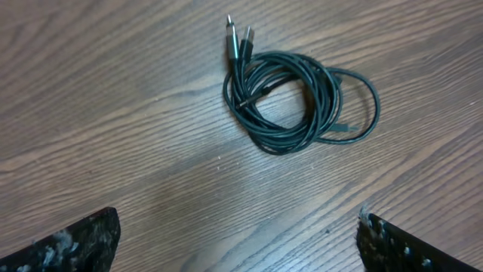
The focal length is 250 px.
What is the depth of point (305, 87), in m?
0.263
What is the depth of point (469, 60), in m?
0.275
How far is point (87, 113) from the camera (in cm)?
24.8
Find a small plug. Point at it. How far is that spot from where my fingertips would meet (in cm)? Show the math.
Where the fingertips would meet: at (239, 223), depth ≈ 9.5 cm
Small plug: at (232, 38), depth ≈ 21.9 cm
Forward = object depth − fingertip depth = 21.9 − 9.5 = 12.4 cm
Right of the fingertips ≈ -0.8 cm
Down from the fingertips ≈ -12.2 cm
Straight-line distance = √(forward² + right² + down²) = √(12.4² + (-0.8)² + (-12.2)²) = 17.4 cm
